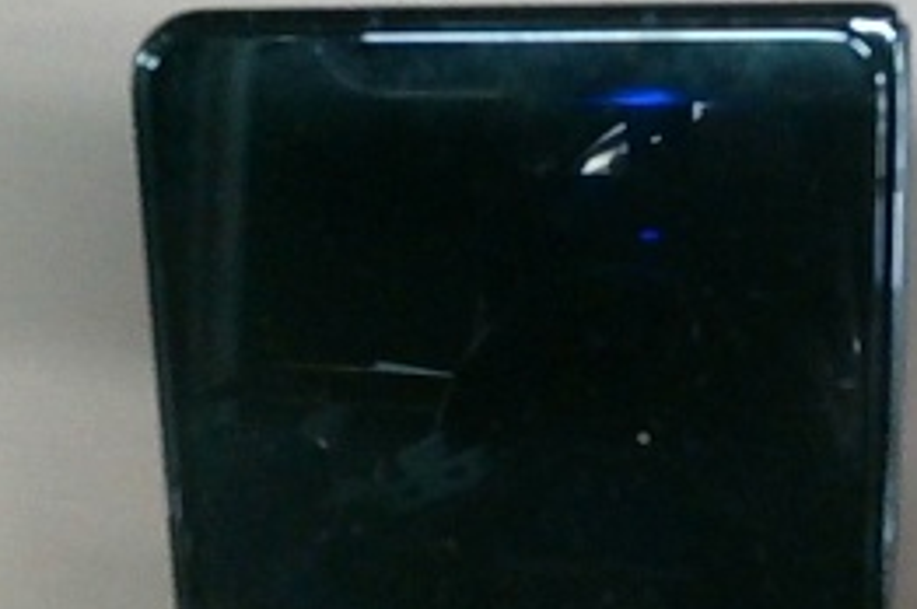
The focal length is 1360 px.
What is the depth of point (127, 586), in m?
0.171
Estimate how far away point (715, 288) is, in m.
0.123
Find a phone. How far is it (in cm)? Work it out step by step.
Position in the image: (526, 292)
Edges: (176, 567), (887, 567)
Apparent size = 887 - 176 = 711 px
Real size ≈ 7.0 cm
Depth = focal length × real size / apparent size = 1360 × 7.0 / 711 = 13.4 cm
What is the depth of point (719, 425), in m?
0.126
